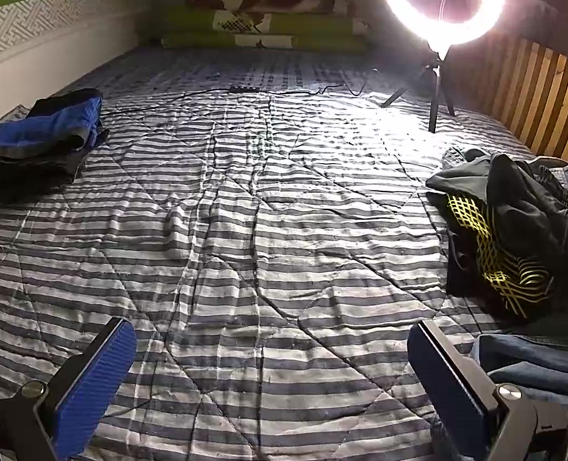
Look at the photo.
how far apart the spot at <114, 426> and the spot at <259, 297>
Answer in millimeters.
Looks like 182 millimeters.
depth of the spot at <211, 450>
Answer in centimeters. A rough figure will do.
Maybe 20 centimeters.
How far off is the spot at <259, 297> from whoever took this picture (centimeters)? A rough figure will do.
Roughly 31 centimeters.
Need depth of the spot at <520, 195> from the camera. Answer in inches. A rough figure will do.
12 inches.
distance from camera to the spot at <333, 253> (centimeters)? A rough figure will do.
It's about 35 centimeters away.
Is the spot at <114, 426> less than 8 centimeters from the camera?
No.
